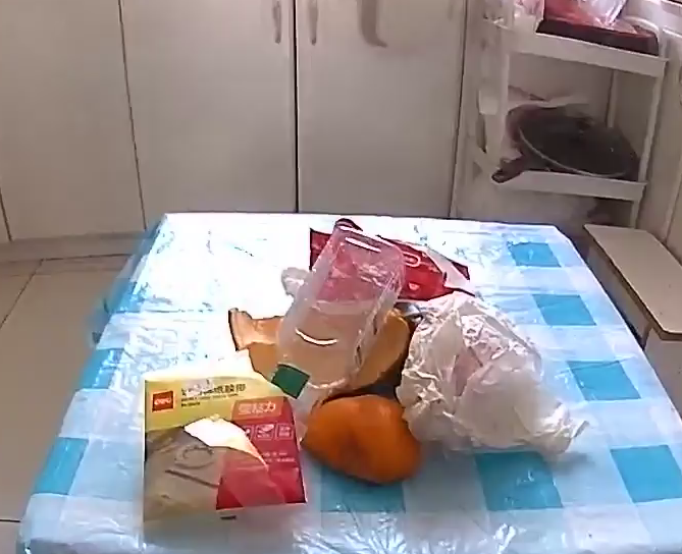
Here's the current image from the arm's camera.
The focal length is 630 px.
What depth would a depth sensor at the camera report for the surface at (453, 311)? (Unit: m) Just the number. 0.460
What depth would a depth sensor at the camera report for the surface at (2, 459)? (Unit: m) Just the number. 0.901
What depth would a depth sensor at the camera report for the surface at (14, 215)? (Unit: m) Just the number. 1.389
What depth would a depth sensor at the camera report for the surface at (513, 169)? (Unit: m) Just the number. 1.149
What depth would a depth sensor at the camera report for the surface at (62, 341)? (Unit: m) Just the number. 1.187
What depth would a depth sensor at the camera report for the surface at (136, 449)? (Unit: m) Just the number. 0.402
